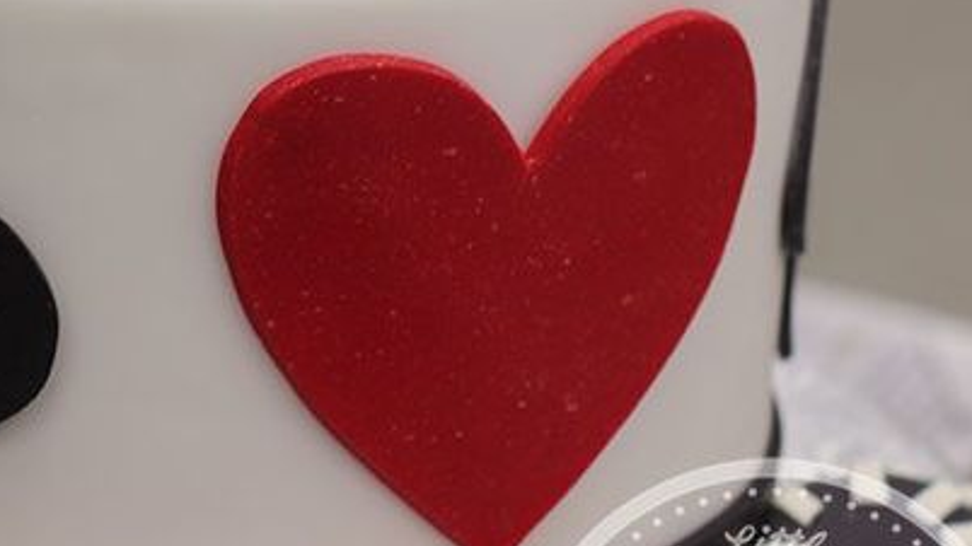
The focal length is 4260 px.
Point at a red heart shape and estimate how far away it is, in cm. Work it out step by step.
Location: (484, 259)
Edge pixels: (281, 370), (755, 105)
Size in pixels = √((755 − 281)² + (370 − 105)²) = 543 px
Real size ≈ 8.7 cm
Depth = focal length × real size / size in pixels = 4260 × 8.7 / 543 = 68.3 cm
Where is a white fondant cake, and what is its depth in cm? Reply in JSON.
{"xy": [160, 109], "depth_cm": 66.7}
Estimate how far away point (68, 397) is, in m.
0.680
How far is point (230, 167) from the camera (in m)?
0.666
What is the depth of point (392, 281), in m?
0.677
